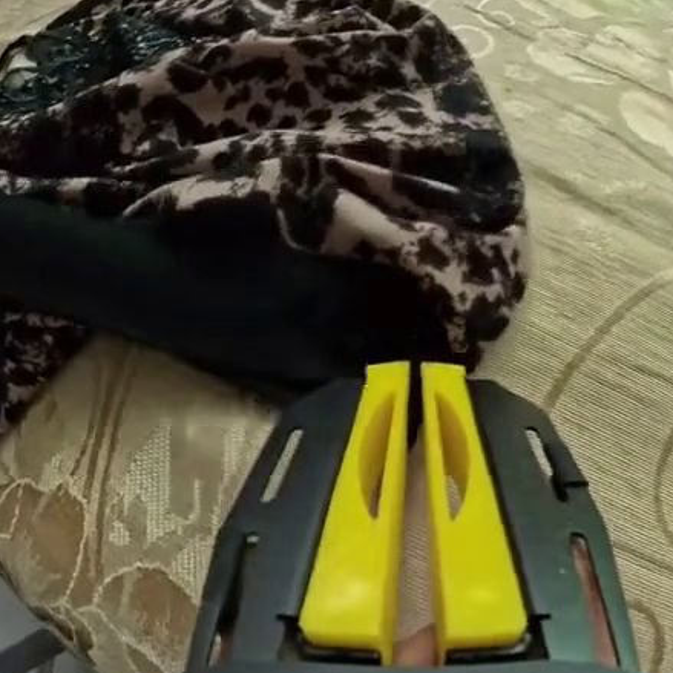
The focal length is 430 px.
Find the distance between the point at (595,472) and the camera. Tell me briefly. From the lens, the point at (595,472) is about 7.0 inches away.
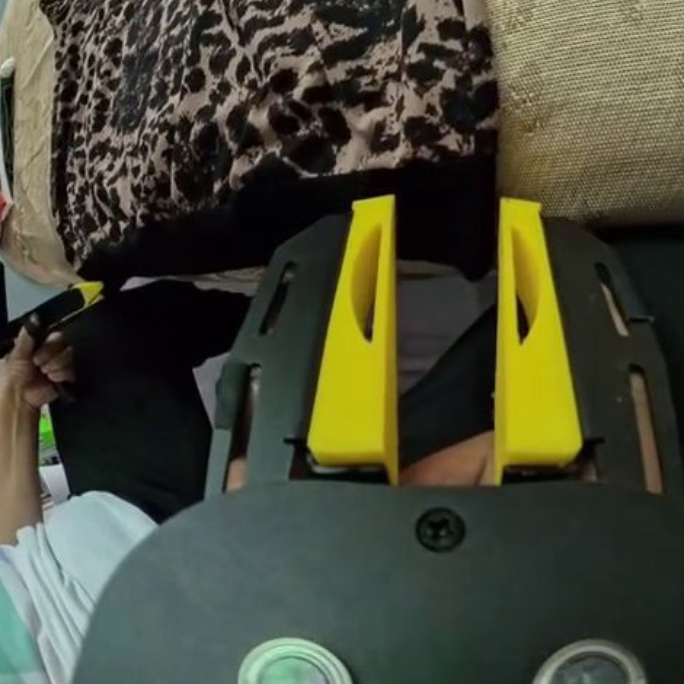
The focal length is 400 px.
Find the distance between the point at (339,47) and the camera. Tell me briefly. From the lens, the point at (339,47) is about 7.4 inches away.
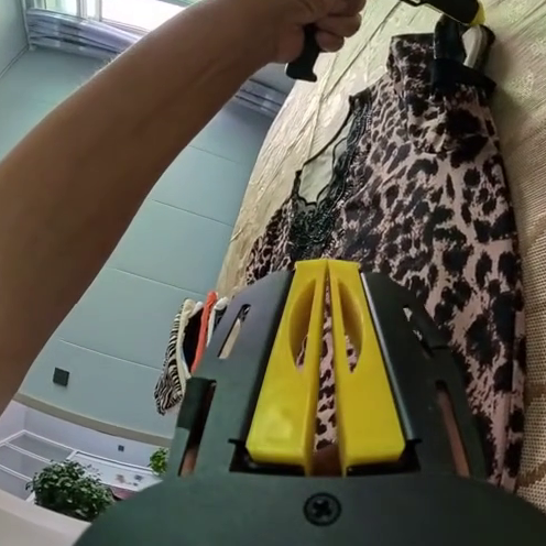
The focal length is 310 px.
Find the distance between the point at (185,320) and the camera. Tell me briefly. From the lens, the point at (185,320) is about 48.5 inches away.
